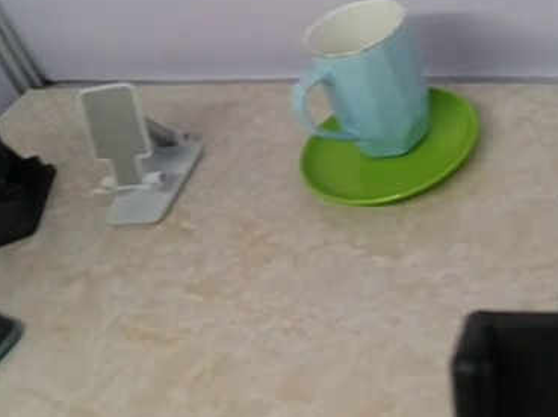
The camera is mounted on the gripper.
**Question:** Give me the width of the cup at (368, 71), please. [centimetres] Answer in JSON.
**Answer:** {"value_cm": 10.5}

**Question:** Nearer to camera: the white stand at (151, 160), or the cup at (368, 71)? Answer in JSON.
**Answer:** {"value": "cup"}

**Question:** Judging from the image, how far is the cup at (368, 71) from the black stand at (8, 183), in centimetres? Answer in JSON.
**Answer:** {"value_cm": 39.5}

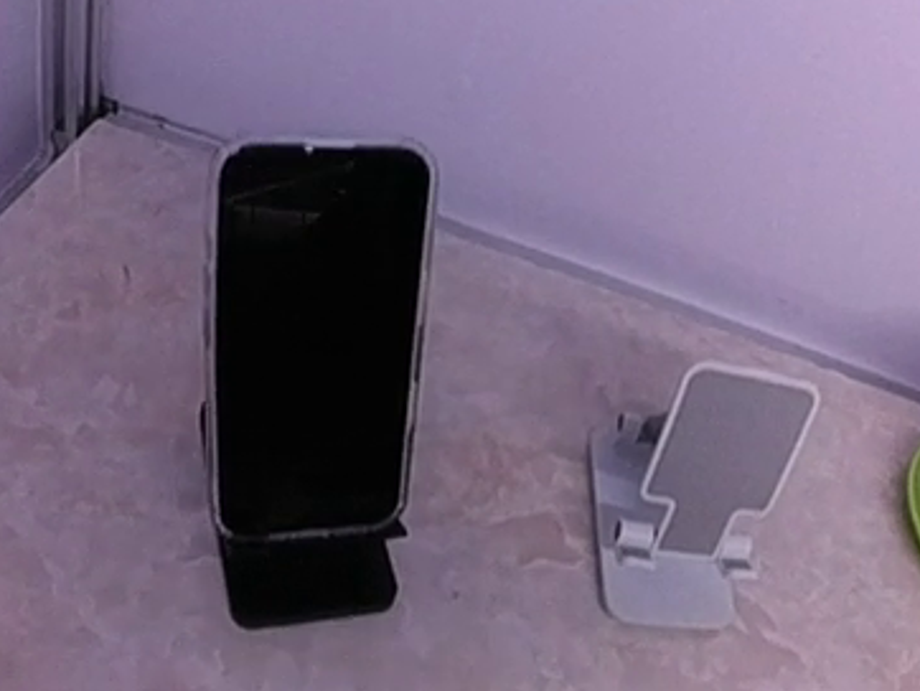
**Question:** Give me the width of the phone at (321, 247), please. [centimetres] Answer in JSON.
**Answer:** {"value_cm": 7.4}

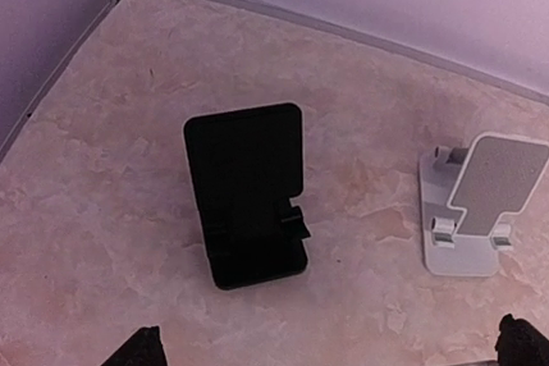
**Question:** Give me the width of the black stand at (243, 152), please. [centimetres] Answer in JSON.
**Answer:** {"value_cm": 6.8}

